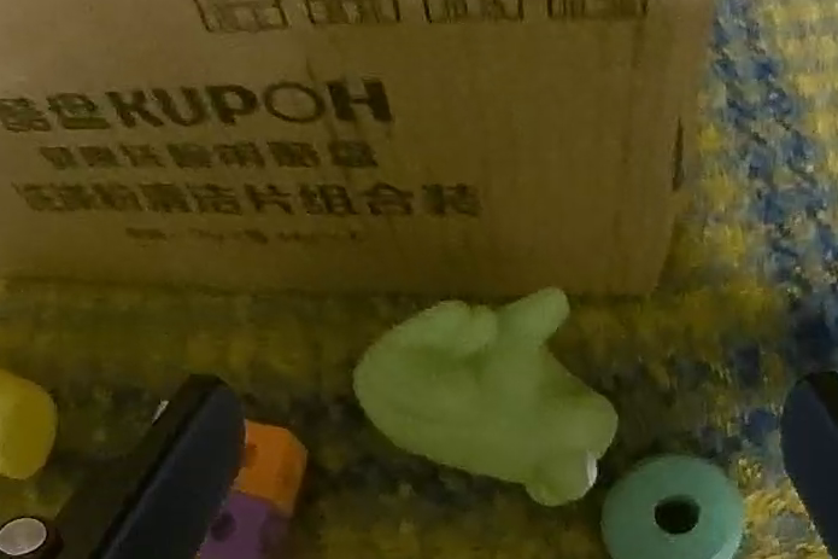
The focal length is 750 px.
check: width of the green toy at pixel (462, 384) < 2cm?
Nope
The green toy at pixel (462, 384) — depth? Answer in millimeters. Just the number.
157
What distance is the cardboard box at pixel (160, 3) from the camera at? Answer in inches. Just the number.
4.9
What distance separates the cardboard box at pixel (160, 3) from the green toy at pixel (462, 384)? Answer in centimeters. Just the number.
10.0
